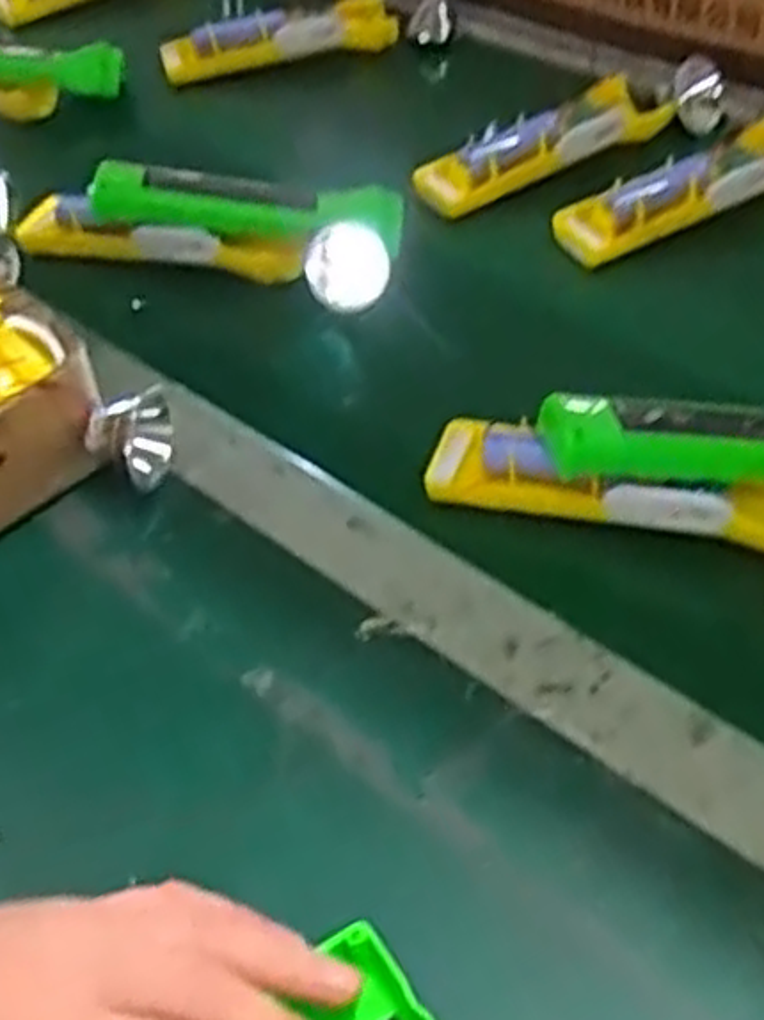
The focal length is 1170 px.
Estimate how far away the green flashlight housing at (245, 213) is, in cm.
63.3
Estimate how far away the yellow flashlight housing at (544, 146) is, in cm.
70.1
